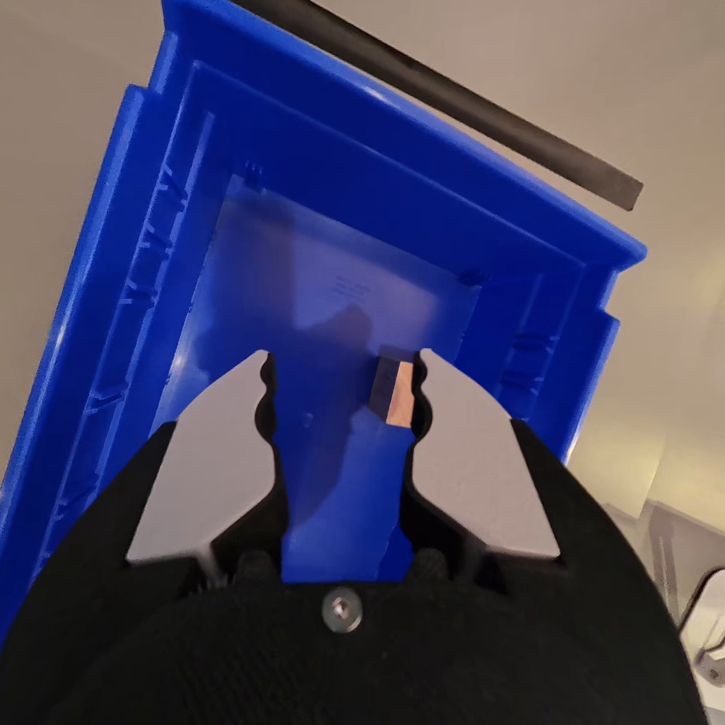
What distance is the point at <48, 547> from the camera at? Seen from the camera, the point at <48, 547> lies at a depth of 13.3 cm.
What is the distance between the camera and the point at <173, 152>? In camera coordinates, the point at <173, 152> has a depth of 13.3 cm.
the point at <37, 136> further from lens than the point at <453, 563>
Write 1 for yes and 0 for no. 1
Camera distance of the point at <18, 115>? From the lens, the point at <18, 115> is about 17.5 cm away.
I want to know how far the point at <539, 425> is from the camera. The distance from the camera to the point at <539, 425> is 18.0 cm.
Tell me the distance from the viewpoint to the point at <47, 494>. The z-distance from the camera to the point at <47, 494> is 12.2 cm.
